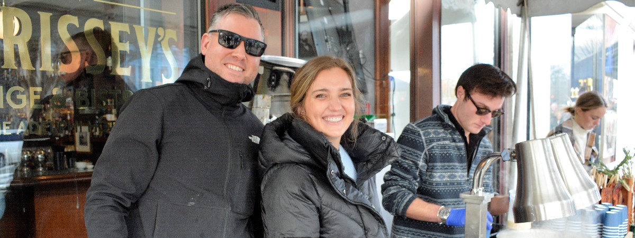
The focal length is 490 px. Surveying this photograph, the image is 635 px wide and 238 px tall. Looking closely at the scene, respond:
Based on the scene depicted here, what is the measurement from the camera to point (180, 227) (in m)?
1.58

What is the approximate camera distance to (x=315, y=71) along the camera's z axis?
158cm

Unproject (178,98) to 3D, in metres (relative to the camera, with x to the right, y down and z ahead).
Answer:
(-0.48, -0.07, 1.68)

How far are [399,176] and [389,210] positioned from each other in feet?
0.53

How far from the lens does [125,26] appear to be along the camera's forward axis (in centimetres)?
248

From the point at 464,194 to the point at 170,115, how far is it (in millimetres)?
1007

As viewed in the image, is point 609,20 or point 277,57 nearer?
point 277,57

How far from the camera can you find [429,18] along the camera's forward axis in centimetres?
476

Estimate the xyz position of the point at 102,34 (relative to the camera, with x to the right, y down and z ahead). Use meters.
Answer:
(-1.05, -0.41, 2.38)

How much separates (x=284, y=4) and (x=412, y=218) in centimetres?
201

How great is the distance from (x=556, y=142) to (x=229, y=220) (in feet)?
3.39

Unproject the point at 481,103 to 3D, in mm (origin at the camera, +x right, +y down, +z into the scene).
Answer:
(787, -75, 2332)

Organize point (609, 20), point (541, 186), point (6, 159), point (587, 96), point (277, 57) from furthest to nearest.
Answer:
point (609, 20)
point (587, 96)
point (277, 57)
point (6, 159)
point (541, 186)

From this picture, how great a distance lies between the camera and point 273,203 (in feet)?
4.40

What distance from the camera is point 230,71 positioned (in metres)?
1.78

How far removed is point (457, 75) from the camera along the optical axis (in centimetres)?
511

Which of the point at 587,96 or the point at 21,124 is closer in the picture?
the point at 21,124

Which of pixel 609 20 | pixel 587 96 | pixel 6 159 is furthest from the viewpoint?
pixel 609 20

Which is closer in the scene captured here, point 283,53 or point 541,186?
point 541,186

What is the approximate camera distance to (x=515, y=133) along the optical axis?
4020mm

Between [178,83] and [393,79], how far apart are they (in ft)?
11.0

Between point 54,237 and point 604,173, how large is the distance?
3.49 metres

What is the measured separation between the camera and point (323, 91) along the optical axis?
5.24 feet
